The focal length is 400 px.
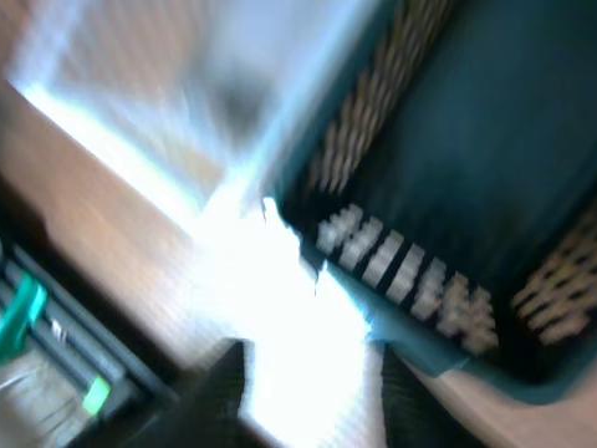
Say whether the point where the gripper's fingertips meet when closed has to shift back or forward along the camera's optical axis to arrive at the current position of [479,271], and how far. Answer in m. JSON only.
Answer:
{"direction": "forward", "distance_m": 0.124}

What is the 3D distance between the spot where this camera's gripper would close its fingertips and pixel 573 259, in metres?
0.16

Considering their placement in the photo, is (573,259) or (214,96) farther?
(214,96)

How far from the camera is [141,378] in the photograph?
0.29m

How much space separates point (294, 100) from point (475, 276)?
148 mm

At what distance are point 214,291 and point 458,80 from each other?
7.88 inches

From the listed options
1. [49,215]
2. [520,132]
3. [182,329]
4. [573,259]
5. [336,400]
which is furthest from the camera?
[49,215]

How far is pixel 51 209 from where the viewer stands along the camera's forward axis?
0.32 metres

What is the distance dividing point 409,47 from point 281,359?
0.20 metres

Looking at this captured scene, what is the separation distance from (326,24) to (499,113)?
11.1cm

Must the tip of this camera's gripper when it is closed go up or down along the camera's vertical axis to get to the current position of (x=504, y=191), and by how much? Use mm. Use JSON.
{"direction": "up", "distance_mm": 52}

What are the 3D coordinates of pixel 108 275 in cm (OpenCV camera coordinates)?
(-14.2, 3.9, 30.7)

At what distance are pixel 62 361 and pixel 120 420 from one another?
67 millimetres

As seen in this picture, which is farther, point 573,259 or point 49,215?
point 49,215

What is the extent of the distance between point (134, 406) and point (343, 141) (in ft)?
0.81

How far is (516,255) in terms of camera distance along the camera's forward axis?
212 mm

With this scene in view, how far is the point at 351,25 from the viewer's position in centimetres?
23.2

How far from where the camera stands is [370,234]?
229mm

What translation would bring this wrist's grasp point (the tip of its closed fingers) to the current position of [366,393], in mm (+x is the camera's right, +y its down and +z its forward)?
(39, 71, 154)

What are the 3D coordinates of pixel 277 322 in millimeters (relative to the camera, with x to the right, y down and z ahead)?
(-13, 64, 264)

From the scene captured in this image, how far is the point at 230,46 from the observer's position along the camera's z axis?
0.26m

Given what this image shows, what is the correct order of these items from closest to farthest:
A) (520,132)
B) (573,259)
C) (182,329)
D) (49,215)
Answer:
(573,259)
(520,132)
(182,329)
(49,215)

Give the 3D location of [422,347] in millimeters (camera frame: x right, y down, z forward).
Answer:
(48, 48, 155)

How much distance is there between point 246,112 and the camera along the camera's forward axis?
0.847 feet

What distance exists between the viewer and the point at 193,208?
27.8 cm

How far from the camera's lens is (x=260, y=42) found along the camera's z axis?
0.25m

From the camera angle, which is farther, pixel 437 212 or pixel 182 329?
pixel 182 329
